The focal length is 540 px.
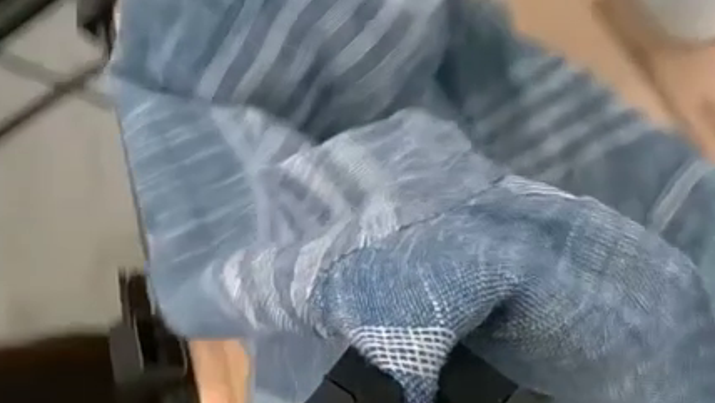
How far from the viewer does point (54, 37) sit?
1.917 metres

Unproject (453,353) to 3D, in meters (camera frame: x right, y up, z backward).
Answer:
(0.015, -0.024, -0.083)

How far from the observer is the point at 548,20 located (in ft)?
1.252

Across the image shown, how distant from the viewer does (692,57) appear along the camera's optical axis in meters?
0.338

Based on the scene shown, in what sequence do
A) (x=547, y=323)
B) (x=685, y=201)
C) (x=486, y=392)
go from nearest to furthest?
1. (x=486, y=392)
2. (x=547, y=323)
3. (x=685, y=201)

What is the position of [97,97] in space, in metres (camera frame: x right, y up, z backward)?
(-0.825, 0.326, -1.732)

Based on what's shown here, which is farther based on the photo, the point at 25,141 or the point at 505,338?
the point at 25,141

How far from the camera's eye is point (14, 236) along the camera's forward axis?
1.672 metres

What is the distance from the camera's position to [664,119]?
1.088 ft

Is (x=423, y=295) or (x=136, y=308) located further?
(x=136, y=308)

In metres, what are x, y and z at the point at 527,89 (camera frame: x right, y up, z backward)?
(0.102, 0.067, -0.331)

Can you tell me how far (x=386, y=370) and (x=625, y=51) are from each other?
13.67 inches

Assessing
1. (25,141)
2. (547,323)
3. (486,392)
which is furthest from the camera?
(25,141)

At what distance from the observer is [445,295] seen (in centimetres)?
8.4

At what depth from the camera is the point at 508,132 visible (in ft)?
1.059

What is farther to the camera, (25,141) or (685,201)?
(25,141)

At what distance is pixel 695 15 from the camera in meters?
0.336

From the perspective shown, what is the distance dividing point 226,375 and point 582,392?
1.034ft

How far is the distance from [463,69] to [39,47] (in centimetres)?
204.3

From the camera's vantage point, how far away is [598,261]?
0.352 ft

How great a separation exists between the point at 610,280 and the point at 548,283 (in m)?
0.018

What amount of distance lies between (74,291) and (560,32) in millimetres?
1520
